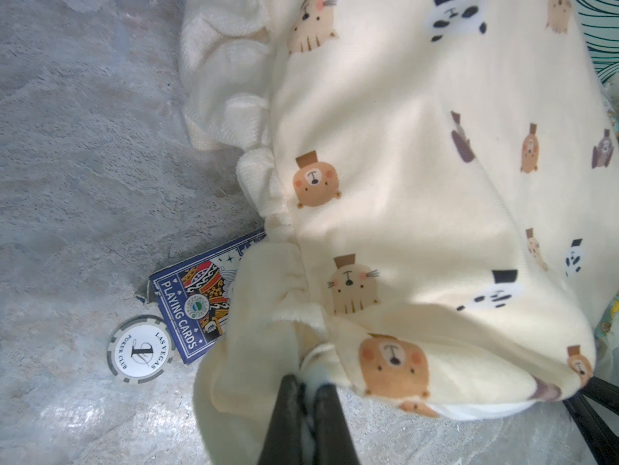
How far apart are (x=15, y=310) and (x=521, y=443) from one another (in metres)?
0.53

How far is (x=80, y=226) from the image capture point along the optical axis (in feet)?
0.54

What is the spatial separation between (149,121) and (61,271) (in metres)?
0.11

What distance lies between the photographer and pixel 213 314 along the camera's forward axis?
0.18 m

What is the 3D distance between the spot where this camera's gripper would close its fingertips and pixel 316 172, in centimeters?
8.7

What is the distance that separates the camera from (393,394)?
101 mm

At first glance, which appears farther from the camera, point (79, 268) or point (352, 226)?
point (79, 268)

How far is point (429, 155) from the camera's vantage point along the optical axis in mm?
130

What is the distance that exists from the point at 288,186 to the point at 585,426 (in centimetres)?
29.6

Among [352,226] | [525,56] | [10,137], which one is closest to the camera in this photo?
[352,226]

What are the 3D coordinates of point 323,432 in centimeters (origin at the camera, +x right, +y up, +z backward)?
(0.4, -4.8, -6.6)

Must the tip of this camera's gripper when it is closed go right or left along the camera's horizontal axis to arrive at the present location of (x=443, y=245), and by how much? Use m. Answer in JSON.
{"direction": "right", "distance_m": 0.067}

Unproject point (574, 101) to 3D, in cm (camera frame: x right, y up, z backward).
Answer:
(21.0, 9.7, -21.1)

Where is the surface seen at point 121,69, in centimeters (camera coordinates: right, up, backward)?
(-13.3, 10.8, -18.2)

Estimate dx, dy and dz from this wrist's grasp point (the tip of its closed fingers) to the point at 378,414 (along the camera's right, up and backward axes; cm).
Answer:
(6.8, -11.4, -15.7)

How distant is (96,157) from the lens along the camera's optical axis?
0.17 meters

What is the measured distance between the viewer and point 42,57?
0.538 feet

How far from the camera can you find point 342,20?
0.419ft

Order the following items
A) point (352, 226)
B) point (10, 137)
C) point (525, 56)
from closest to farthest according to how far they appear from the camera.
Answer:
point (352, 226), point (10, 137), point (525, 56)

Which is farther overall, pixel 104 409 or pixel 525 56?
pixel 525 56

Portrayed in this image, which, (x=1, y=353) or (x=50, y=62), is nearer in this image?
(x=1, y=353)

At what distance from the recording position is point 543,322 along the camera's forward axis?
15.1 centimetres

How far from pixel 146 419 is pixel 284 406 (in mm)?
157

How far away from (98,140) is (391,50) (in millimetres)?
190

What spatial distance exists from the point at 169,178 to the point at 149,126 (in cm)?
3.7

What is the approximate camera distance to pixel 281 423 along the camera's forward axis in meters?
0.07

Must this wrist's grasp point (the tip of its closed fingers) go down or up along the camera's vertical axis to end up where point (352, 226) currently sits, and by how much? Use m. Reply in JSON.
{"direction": "up", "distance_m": 0.054}
